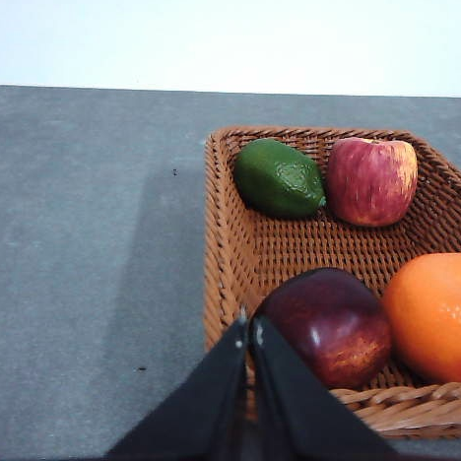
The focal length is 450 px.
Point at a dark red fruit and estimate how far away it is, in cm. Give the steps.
Position in the image: (326, 324)
Endpoints: (292, 278), (379, 371)
Size in pixels = sqrt((379 - 292)^2 + (371 - 278)^2) = 127 px
Real size ≈ 5.8 cm
Distance from the camera = focal length * real size / size in pixels = 450 * 5.8 / 127 = 20.6 cm
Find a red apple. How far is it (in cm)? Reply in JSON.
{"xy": [370, 180], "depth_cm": 33.3}
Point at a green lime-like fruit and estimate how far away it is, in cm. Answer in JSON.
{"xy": [279, 178], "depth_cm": 35.0}
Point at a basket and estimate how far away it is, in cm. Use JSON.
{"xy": [221, 235], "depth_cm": 25.4}
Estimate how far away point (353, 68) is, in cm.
70.2
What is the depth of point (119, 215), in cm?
39.1
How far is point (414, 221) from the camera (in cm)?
36.7
